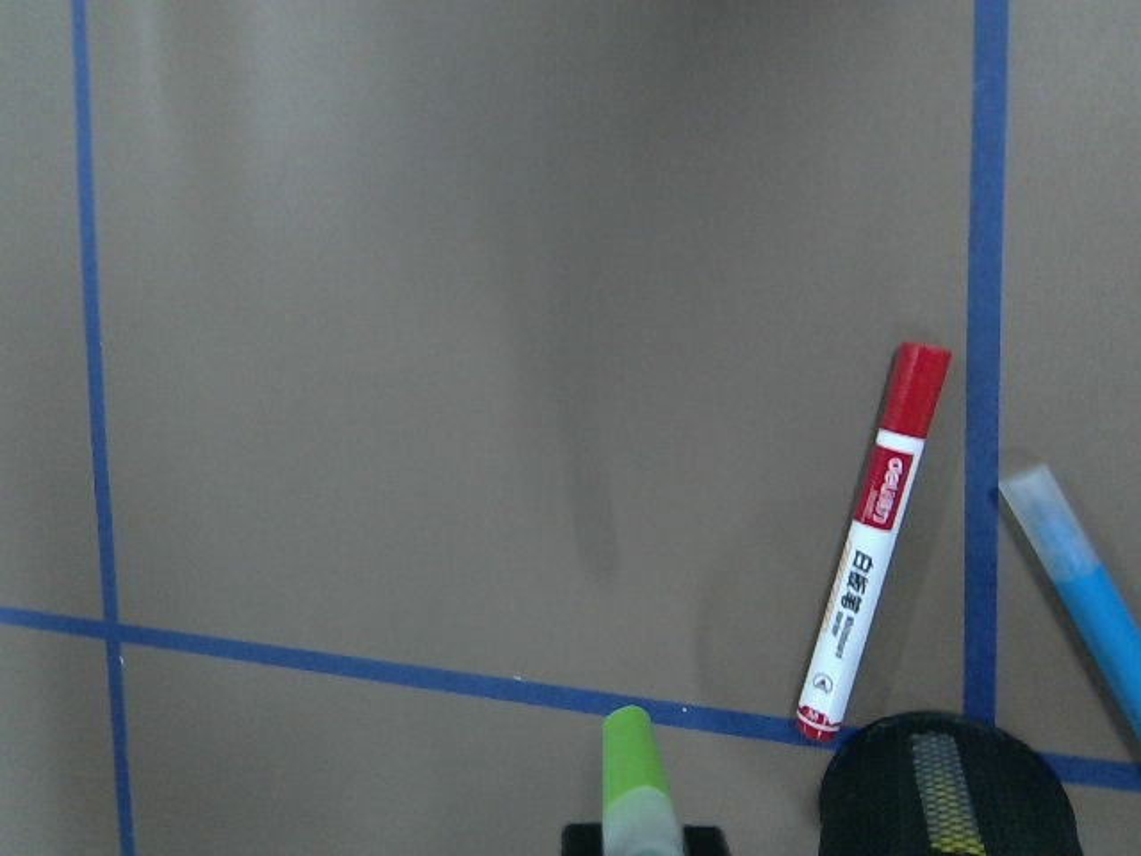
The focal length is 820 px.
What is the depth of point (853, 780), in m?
0.280
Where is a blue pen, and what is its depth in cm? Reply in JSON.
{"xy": [1102, 619], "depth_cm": 25.6}
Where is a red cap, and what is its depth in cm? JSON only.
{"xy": [920, 364], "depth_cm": 26.8}
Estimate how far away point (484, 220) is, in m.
0.330
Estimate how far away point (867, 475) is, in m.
0.279
